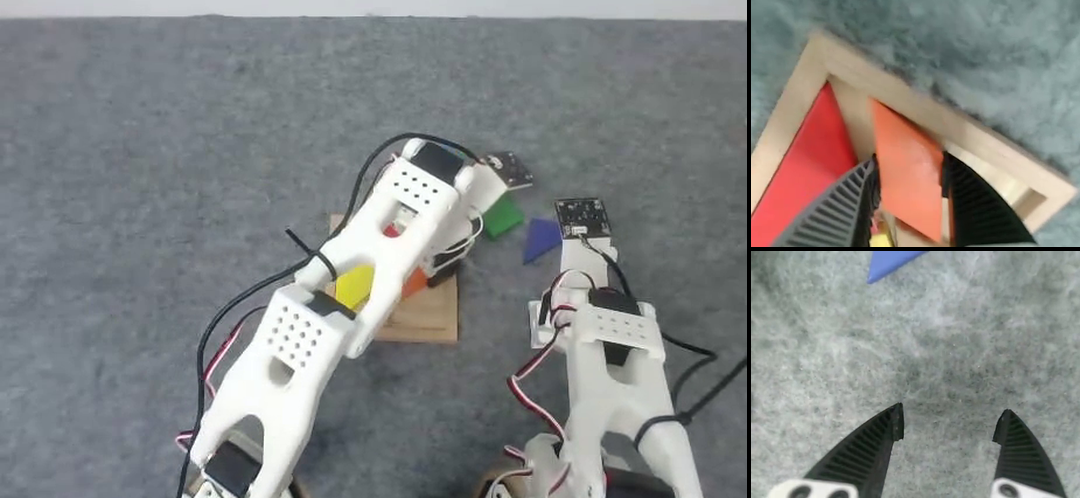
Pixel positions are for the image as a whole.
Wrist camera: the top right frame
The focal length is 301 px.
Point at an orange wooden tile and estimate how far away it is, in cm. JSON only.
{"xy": [909, 191], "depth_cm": 12.0}
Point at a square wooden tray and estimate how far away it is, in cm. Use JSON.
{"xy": [909, 97], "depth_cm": 10.4}
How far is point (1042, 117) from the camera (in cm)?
11.8
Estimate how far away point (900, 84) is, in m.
0.102
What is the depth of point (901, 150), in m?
0.112
